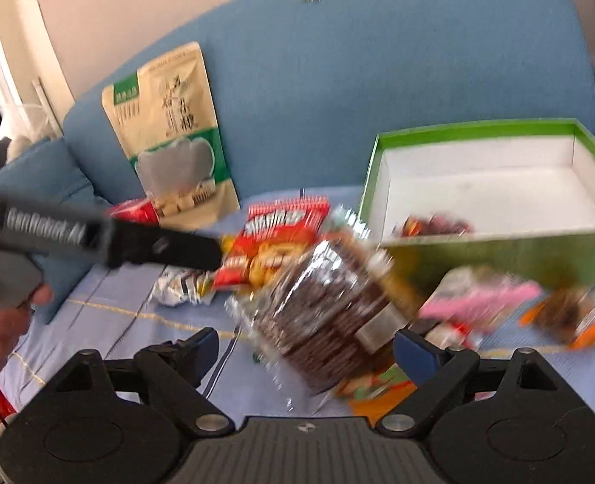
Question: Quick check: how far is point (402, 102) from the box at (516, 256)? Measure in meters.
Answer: around 0.242 meters

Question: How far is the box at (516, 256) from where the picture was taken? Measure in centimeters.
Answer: around 17.6 centimeters

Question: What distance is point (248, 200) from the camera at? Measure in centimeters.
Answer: around 48.5 centimeters

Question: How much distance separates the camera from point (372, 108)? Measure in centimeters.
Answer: around 35.8 centimeters

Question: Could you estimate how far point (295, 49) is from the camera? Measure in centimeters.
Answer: around 35.6 centimeters

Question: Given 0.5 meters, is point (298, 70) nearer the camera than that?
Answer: yep

